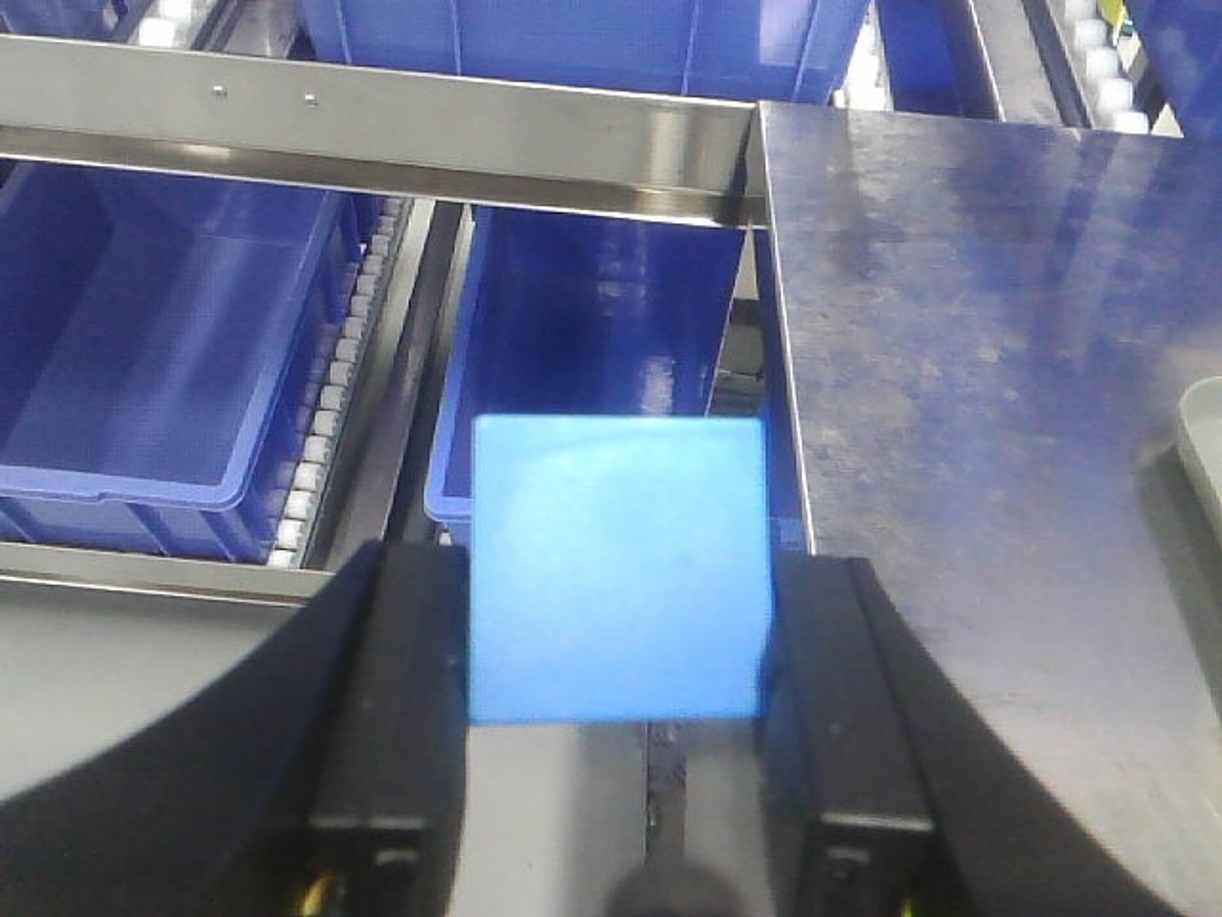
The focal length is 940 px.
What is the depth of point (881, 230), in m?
0.462
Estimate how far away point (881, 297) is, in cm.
42.6
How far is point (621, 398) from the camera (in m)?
1.100
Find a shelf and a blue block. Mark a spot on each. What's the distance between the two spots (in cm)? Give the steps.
Shelf: pixel (384, 125), depth ≈ 57.5 cm
Blue block: pixel (621, 570), depth ≈ 10.7 cm
Offset in the image plane ≈ 23.3 cm
Depth offset = 57.5 - 10.7 = 46.8 cm
Straight-line distance = sqrt(offset in the image plane^2 + depth offset^2) = sqrt(23.3^2 + 46.8^2) = 52.3 cm
